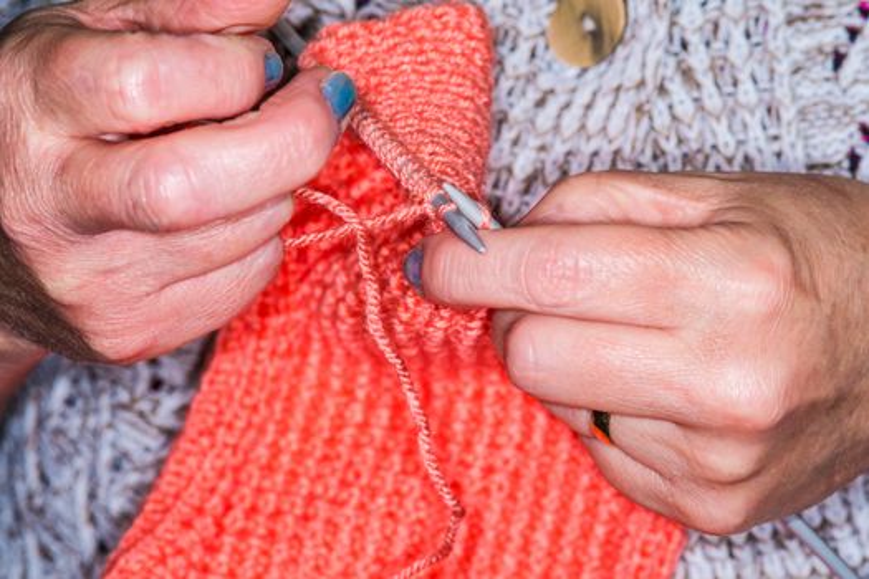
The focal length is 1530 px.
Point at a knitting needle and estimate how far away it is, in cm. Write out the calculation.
Location: (452, 192)
Edge pixels: (277, 23), (484, 252)
Apparent span = sqrt((484 - 277)^2 + (252 - 23)^2) = 309 px
Physical span: about 5.2 cm
Distance = focal length * physical span / apparent span = 1530 * 5.2 / 309 = 25.7 cm
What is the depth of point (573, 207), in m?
0.266
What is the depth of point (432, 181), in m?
0.261
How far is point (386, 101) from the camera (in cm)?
28.6
